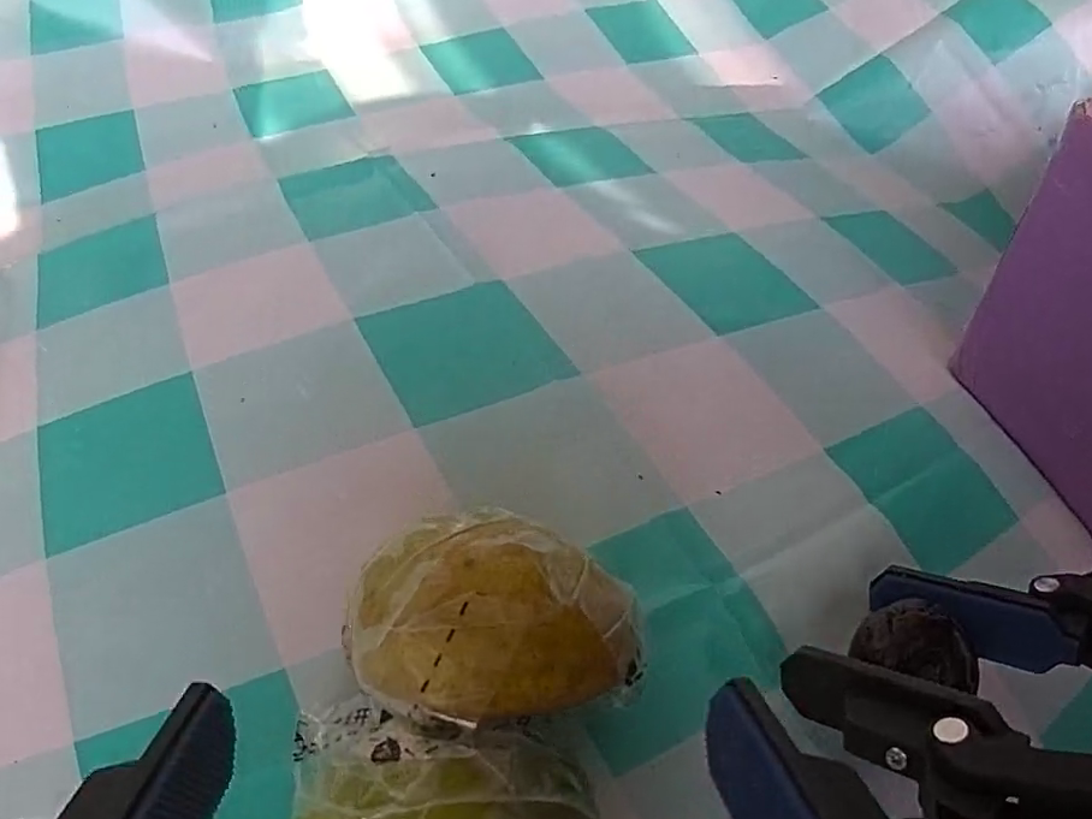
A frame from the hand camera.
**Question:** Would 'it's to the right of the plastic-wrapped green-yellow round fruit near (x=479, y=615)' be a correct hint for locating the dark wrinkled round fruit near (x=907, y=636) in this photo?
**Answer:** Yes.

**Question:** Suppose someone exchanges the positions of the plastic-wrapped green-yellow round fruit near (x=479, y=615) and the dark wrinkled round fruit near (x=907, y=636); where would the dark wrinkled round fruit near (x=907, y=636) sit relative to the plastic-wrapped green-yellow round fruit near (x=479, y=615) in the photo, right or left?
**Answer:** Left.

